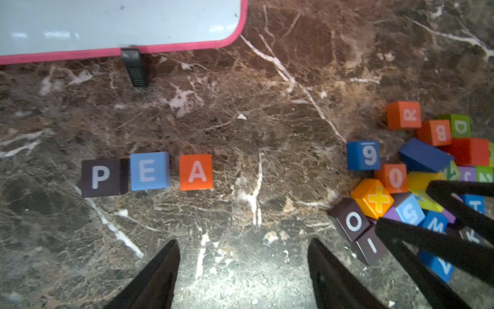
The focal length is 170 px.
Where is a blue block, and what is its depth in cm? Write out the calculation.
Position in the image: (150, 165)
Opposite edges: (149, 153), (151, 188)
Size in the image = √((151 - 149)² + (188 - 153)²) = 35 px
Actual size ≈ 2.9 cm
Depth = focal length × actual size / size in the image = 170 × 2.9 / 35 = 14.1 cm
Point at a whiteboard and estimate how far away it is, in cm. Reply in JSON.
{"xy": [49, 30], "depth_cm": 12.8}
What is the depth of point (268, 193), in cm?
18.4
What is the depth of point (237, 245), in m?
0.17
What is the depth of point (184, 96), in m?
0.18
